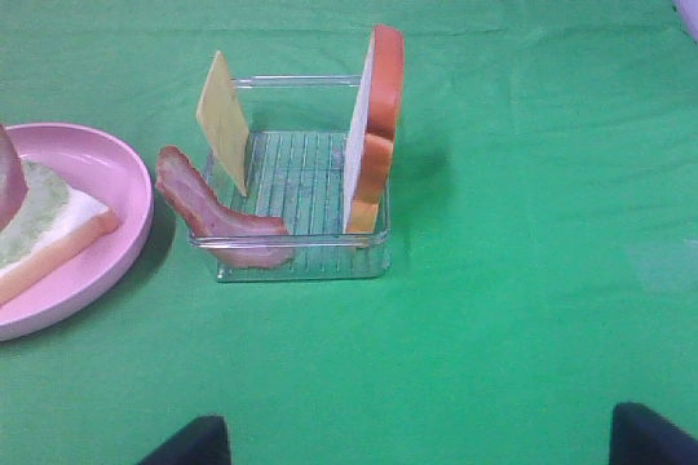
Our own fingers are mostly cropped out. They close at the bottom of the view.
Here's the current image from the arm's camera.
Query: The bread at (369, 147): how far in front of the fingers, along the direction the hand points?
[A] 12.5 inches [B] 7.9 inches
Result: A
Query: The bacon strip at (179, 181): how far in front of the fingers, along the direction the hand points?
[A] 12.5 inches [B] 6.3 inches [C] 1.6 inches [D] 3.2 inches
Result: A
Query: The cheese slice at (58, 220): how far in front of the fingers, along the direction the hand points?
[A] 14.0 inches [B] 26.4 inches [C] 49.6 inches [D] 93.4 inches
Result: A
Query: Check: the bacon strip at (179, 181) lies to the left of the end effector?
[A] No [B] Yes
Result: B
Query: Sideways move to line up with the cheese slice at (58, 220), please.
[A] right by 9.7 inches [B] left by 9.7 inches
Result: B
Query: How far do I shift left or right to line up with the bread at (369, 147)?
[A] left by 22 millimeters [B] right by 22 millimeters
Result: A
